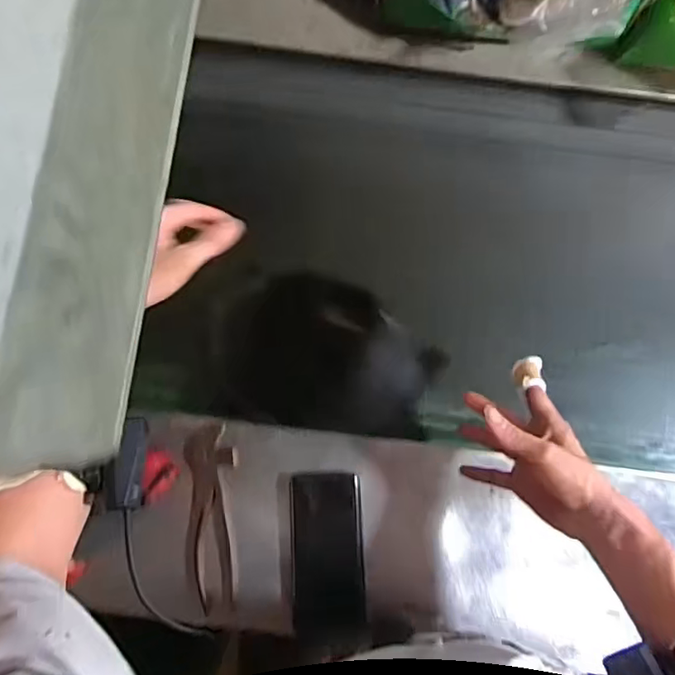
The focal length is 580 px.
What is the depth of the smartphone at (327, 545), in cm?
65.6
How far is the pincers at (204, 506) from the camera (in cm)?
66.2
